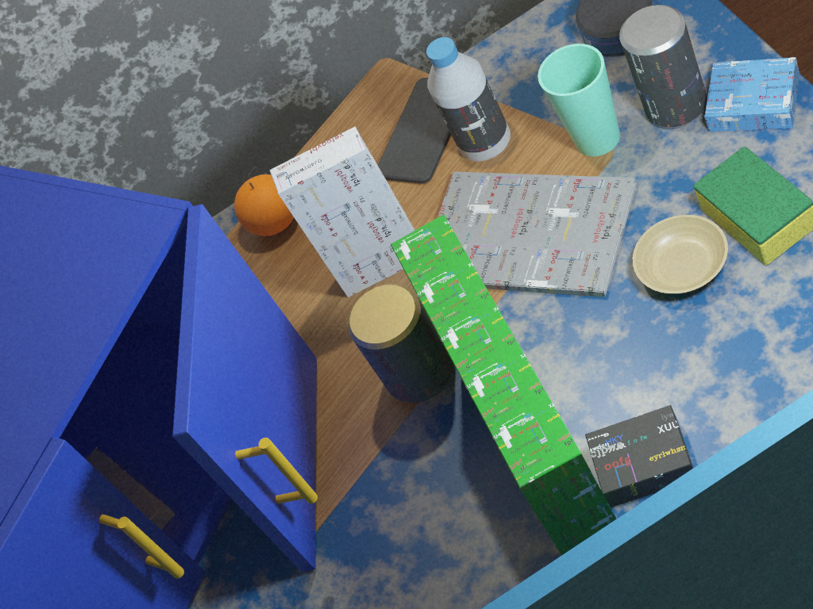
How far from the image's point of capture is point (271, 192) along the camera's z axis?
1689 mm

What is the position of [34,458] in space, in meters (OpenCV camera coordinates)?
(-0.311, 0.129, 1.303)

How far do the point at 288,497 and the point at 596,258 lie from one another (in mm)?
395

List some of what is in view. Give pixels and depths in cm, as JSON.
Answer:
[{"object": "can", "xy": [664, 66], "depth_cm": 154.2}, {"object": "bowl", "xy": [680, 254], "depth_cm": 152.6}]

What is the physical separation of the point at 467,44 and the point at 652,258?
78.4cm

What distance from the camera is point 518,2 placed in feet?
7.280

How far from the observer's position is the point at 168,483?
5.179 feet

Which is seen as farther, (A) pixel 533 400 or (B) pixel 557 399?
(B) pixel 557 399

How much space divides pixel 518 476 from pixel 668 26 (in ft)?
1.796

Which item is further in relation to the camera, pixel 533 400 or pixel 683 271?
pixel 683 271

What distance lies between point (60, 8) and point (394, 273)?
0.582 meters

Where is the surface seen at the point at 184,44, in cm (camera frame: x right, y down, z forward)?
(-28.7, -33.7, 201.0)

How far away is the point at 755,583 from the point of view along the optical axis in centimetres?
129.2

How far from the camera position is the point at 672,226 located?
153.5cm

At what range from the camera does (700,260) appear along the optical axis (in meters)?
1.513

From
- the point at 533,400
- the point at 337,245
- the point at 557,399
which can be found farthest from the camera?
the point at 337,245

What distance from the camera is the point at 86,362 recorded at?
1343mm

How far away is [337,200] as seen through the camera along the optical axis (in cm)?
153.5
